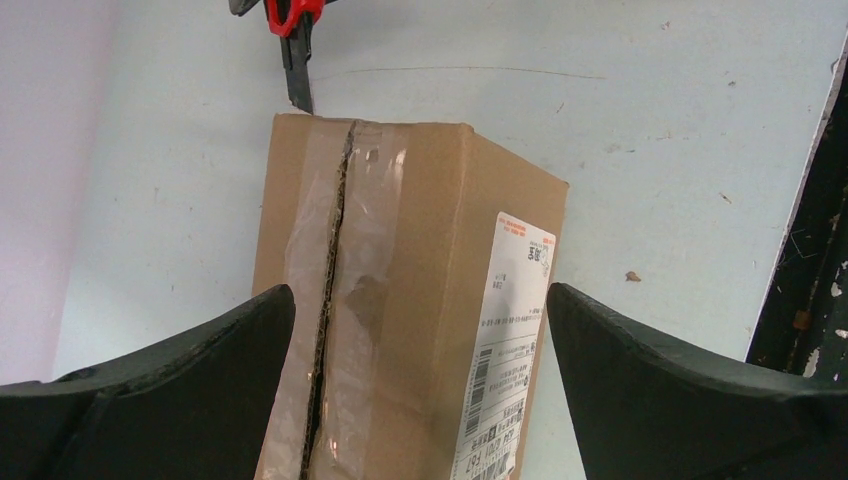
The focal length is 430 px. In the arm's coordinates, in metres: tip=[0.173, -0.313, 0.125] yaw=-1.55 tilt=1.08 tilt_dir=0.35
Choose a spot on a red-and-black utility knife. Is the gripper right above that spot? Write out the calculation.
Red-and-black utility knife: at (295, 45)
Going straight down, the gripper lands at: (419, 292)
Offset right in the picture ≈ -0.054 m
Offset up in the picture ≈ 0.101 m
Picture right, in the arm's axes = (cos(yaw), sin(yaw)) = (cos(-1.55), sin(-1.55)) = (0.021, -1.000)
Picture up, in the arm's axes = (-sin(yaw), cos(yaw)) = (1.000, 0.021)
Move = offset right * picture right + offset up * picture up = -0.054 * (0.021, -1.000) + 0.101 * (1.000, 0.021) = (0.100, 0.056) m
Target = tip + move = (0.173, -0.313) + (0.100, 0.056) = (0.273, -0.257) m
Distance to move = sqrt(0.100^2 + 0.056^2) = 0.115 m
Lined up (within 0.02 m)? 0.115 >= 0.02, so no
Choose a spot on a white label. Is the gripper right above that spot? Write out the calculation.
White label: at (522, 245)
Going straight down, the gripper lands at: (419, 292)
Offset right in the picture ≈ 0.021 m
Offset up in the picture ≈ 0.020 m
Picture right, in the arm's axes = (cos(yaw), sin(yaw)) = (cos(-1.55), sin(-1.55)) = (0.021, -1.000)
Picture up, in the arm's axes = (-sin(yaw), cos(yaw)) = (1.000, 0.021)
Move = offset right * picture right + offset up * picture up = 0.021 * (0.021, -1.000) + 0.020 * (1.000, 0.021) = (0.020, -0.021) m
Target = tip + move = (0.173, -0.313) + (0.020, -0.021) = (0.193, -0.334) m
Distance to move = sqrt(0.020^2 + (-0.021)^2) = 0.029 m
Lined up (within 0.02 m)? 0.029 >= 0.02, so no
